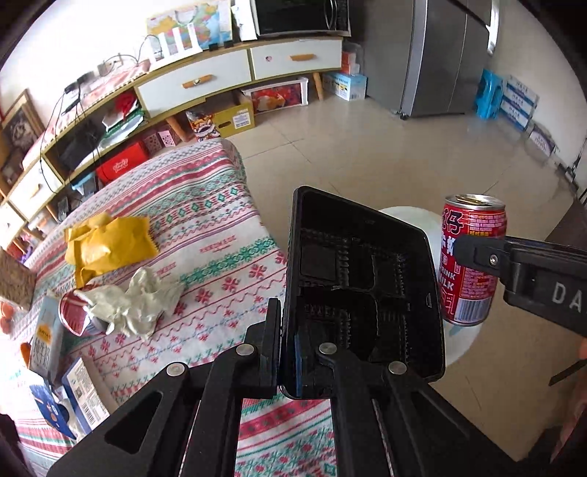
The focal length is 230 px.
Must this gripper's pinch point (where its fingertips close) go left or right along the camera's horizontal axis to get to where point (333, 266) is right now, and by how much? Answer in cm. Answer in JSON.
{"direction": "right", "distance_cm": 3.4}

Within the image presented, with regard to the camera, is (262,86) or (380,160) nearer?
(380,160)

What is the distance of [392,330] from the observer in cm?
14.5

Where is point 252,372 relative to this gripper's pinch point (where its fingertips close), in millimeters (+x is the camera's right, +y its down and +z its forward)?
(-12, 10, -59)

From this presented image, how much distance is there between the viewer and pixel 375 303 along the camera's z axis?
143 mm

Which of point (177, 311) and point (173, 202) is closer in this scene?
point (177, 311)

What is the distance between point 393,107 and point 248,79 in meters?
0.779

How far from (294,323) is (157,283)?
0.559 ft

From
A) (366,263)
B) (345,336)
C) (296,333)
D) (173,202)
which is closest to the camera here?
(296,333)

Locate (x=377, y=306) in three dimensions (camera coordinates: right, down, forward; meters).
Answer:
(0.063, 0.041, 0.145)

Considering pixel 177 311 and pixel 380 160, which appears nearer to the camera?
pixel 177 311

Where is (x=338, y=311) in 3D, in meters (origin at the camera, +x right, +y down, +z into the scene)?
(0.035, 0.043, 0.145)

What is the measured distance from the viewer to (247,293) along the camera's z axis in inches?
8.41

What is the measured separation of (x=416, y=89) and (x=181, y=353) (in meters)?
1.295

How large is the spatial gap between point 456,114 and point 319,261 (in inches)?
70.99

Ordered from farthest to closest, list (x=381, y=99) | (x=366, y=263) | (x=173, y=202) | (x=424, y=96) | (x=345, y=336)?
(x=381, y=99) → (x=424, y=96) → (x=173, y=202) → (x=366, y=263) → (x=345, y=336)

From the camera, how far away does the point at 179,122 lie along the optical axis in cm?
86.8

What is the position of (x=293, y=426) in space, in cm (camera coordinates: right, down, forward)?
(0.5, 15.1, 14.6)

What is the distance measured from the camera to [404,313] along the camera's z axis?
153 millimetres

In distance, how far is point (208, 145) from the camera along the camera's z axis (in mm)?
353

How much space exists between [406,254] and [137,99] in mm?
1151

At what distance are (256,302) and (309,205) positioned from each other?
107 mm

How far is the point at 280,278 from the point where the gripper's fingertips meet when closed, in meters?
0.090

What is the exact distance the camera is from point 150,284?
0.196 meters

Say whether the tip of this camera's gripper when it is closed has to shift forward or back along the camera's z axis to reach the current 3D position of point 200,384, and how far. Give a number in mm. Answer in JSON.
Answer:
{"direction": "back", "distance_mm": 66}

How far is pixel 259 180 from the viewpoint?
74.0cm

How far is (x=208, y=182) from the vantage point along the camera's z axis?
0.303 meters
